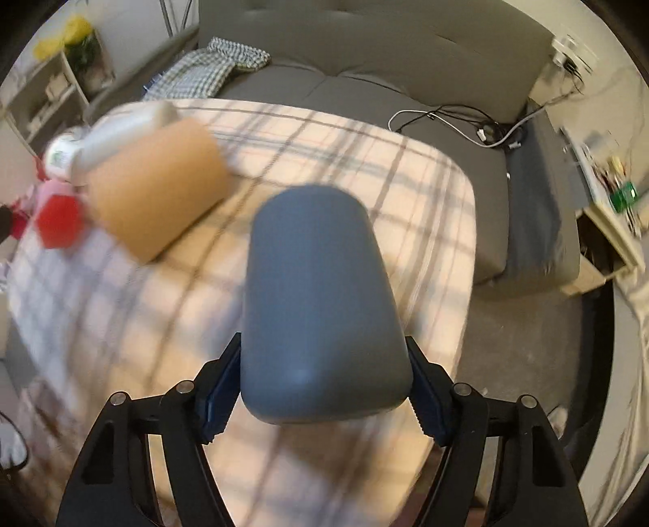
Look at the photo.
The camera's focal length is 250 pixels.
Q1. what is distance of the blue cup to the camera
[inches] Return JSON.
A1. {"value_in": 3.4}

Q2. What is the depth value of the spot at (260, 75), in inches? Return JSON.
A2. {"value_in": 22.7}

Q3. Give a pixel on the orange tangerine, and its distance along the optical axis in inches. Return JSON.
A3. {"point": null, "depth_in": null}

